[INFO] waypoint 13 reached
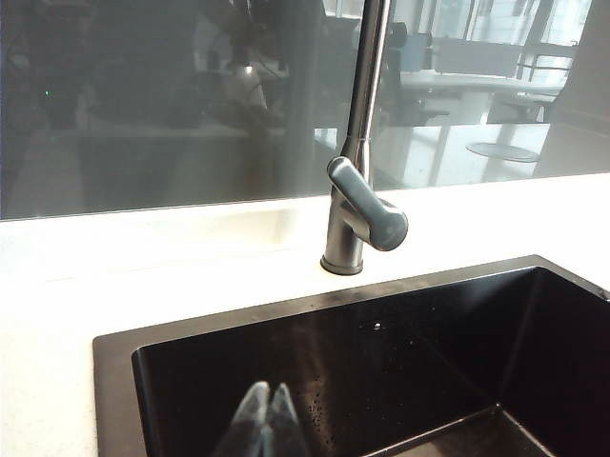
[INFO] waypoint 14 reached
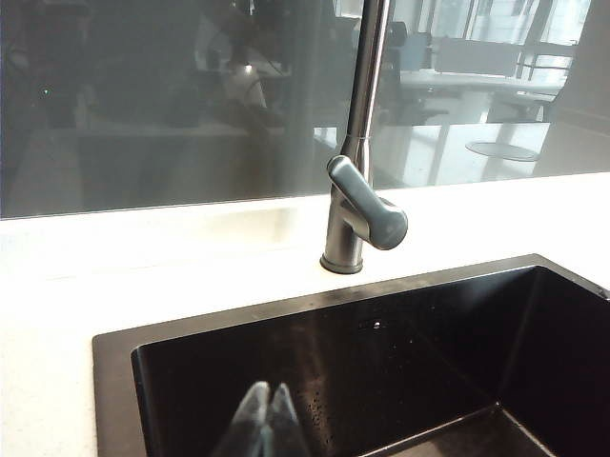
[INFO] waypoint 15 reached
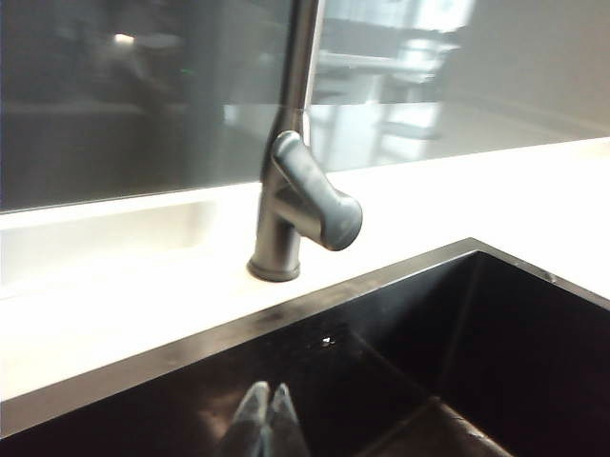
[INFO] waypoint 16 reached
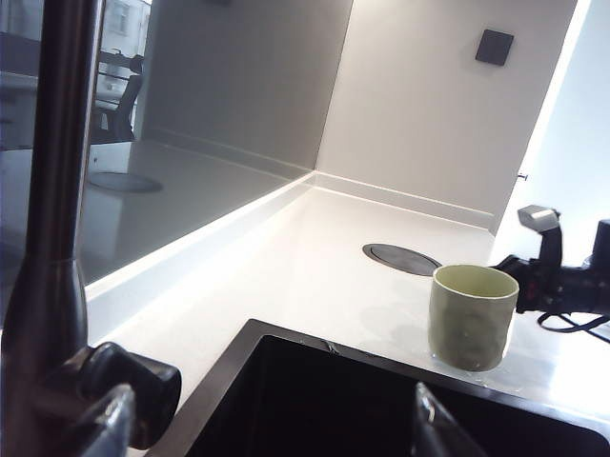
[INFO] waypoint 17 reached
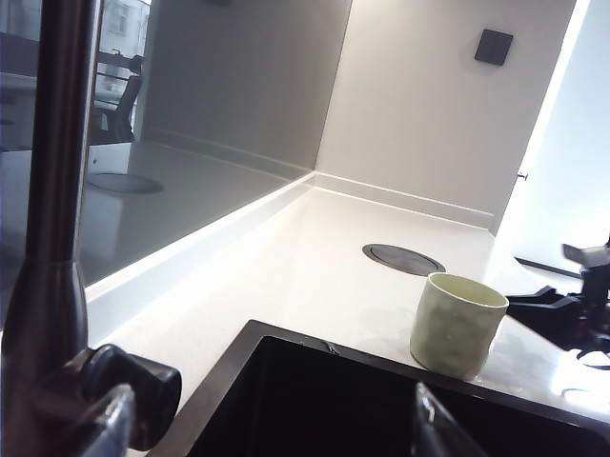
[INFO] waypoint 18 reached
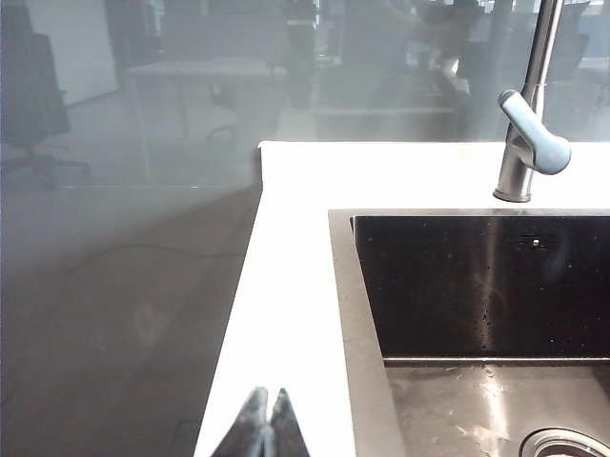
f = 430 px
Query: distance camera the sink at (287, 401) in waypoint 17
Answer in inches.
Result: 18.5
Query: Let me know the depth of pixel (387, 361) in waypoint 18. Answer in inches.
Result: 22.4
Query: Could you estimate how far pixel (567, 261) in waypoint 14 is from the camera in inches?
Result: 21.0
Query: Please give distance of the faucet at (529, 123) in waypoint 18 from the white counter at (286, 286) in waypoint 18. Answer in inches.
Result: 12.4
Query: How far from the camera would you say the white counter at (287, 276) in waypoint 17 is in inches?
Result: 25.5
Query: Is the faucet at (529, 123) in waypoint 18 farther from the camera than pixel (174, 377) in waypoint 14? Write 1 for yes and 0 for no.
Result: 1
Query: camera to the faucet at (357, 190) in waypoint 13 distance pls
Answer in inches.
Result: 13.9
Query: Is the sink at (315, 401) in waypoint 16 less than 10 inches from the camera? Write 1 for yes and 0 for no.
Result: 0
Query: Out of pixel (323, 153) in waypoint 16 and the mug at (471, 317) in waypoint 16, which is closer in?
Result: mug at (471, 317) in waypoint 16
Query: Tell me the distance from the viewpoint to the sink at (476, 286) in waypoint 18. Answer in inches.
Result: 21.0
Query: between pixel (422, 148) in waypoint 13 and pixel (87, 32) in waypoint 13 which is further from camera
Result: pixel (422, 148) in waypoint 13
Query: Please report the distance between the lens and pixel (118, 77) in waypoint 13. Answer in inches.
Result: 14.9
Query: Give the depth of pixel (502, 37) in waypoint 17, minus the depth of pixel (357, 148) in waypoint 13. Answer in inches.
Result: 31.2
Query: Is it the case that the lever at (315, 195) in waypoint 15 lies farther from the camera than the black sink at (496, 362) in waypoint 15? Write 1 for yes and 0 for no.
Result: 0
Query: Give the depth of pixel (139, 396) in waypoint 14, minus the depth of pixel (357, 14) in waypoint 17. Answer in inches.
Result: -38.0
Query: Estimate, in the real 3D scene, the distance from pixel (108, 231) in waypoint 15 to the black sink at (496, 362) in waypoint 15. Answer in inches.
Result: 16.1
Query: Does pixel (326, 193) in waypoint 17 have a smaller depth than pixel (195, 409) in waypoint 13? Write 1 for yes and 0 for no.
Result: 0
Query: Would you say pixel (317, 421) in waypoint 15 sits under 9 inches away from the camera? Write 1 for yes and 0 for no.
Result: 0
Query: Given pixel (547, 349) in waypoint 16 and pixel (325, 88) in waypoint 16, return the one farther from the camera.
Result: pixel (325, 88) in waypoint 16
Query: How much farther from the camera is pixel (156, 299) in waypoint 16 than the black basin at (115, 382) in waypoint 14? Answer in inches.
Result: 8.1
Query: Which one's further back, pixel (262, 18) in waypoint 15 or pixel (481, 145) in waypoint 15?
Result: pixel (481, 145) in waypoint 15
